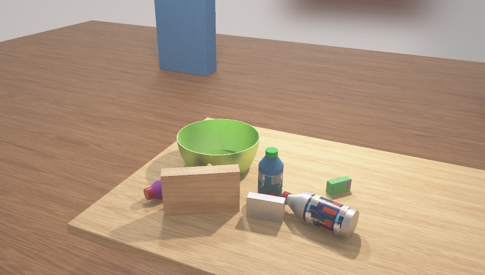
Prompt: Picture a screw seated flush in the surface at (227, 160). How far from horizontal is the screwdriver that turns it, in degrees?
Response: 7

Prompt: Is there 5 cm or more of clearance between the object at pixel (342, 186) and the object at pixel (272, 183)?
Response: yes

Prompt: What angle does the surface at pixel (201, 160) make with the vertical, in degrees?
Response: 9

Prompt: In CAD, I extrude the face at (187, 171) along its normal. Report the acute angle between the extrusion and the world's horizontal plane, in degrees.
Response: 90

